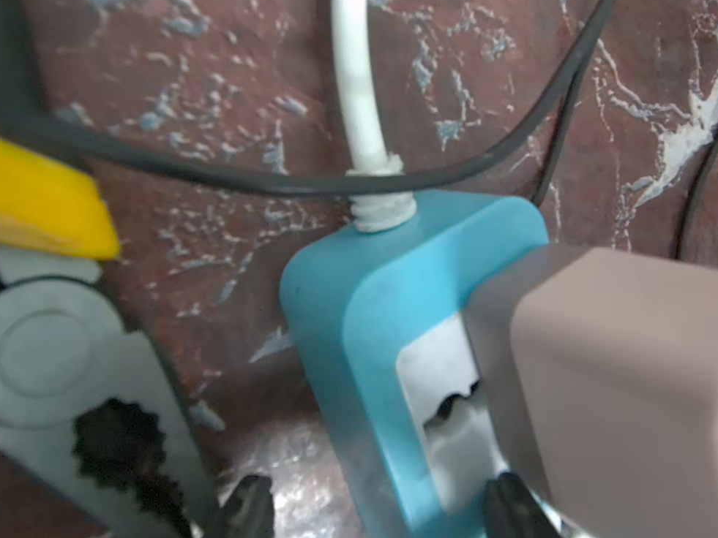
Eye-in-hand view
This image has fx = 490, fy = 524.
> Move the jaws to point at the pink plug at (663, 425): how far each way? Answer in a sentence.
Move the gripper 0.035 m to the right and 0.040 m up.
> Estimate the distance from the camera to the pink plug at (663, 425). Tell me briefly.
It's roughly 0.059 m from the lens.
